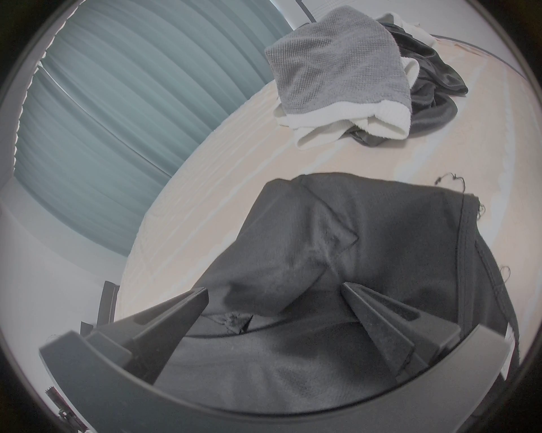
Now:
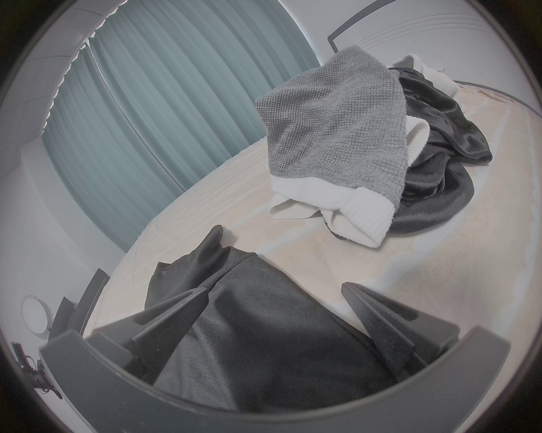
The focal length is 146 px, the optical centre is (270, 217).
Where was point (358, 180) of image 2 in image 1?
[380, 97]
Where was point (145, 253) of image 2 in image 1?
[153, 241]
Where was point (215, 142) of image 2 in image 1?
[193, 119]
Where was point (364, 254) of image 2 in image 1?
[395, 151]
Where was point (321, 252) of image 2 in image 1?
[361, 157]
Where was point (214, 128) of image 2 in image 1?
[189, 106]
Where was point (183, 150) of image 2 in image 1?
[161, 135]
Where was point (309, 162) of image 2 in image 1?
[329, 94]
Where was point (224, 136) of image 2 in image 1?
[202, 111]
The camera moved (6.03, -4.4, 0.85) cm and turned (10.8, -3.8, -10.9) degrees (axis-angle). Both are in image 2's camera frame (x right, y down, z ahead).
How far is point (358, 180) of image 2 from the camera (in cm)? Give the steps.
Same point in image 1: (380, 97)
Lens distortion: too large to triangulate
Depth: about 9.0 cm
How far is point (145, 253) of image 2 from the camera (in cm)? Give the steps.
Same point in image 1: (153, 241)
Lens distortion: too large to triangulate
Depth: about 42.0 cm
